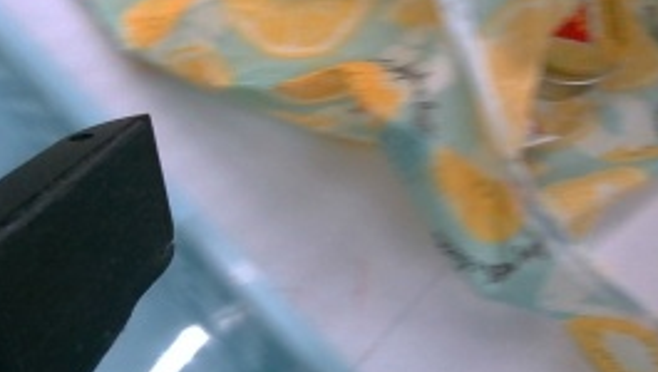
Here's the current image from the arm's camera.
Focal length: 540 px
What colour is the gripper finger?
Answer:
The gripper finger is black.
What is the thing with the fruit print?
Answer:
It looks like a plastic bag or wrapper.
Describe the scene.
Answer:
A blurry close-up shows a dark gripper finger at the left and a crinkled, fruit-patterned bag or wrapper across the top and right. Beneath them is a pale surface, with a shiny blue area along the lower left.
What's the depth to the bag at pixel (517, 137)? Report lengths in m.
Answer:
0.144 m.
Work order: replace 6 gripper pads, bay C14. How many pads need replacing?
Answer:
6 gripper pads
